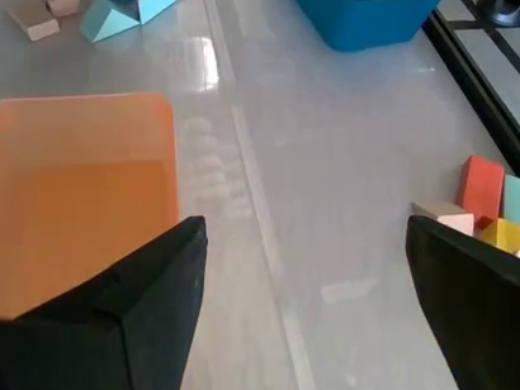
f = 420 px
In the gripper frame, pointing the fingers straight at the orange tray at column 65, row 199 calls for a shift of 159 mm left and 73 mm down.
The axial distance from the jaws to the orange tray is 186 mm.
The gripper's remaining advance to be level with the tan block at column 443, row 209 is 192 mm.
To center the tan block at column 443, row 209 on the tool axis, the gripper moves 129 mm right and 84 mm down.
